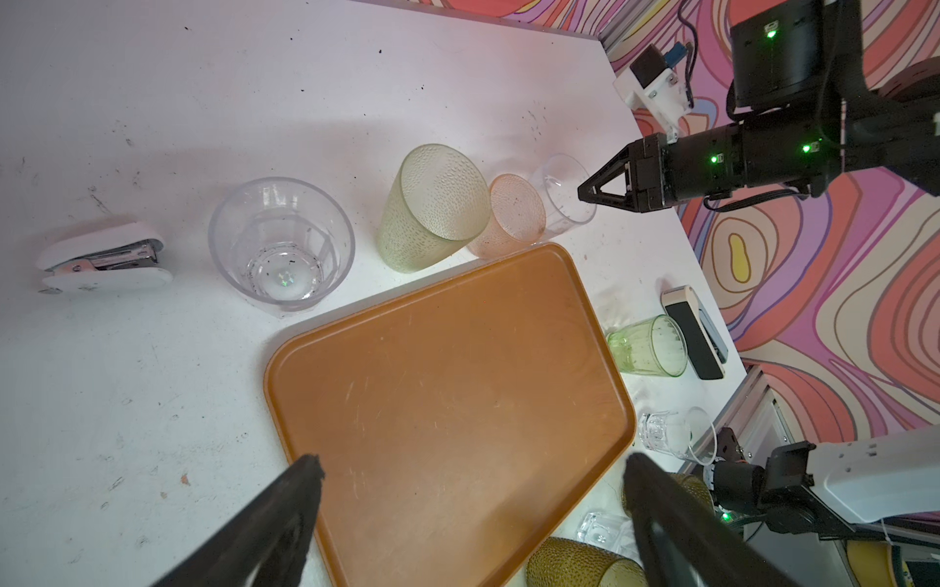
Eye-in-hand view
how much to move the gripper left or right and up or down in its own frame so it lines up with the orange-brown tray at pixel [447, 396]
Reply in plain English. To center the orange-brown tray at pixel [447, 396] on the tool axis, the gripper moves 2.2 cm left and 15.1 cm down.
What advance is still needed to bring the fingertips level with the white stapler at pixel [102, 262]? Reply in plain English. Along the tool axis, the white stapler at pixel [102, 262] sits beyond the tool tip by 14.4 cm.
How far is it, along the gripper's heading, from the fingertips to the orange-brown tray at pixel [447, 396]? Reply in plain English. Along where the gripper points, the separation between its tips and the orange-brown tray at pixel [447, 396] is 18.9 cm.
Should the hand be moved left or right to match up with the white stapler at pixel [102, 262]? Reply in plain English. Compared with the jaws, the white stapler at pixel [102, 262] is off to the left.
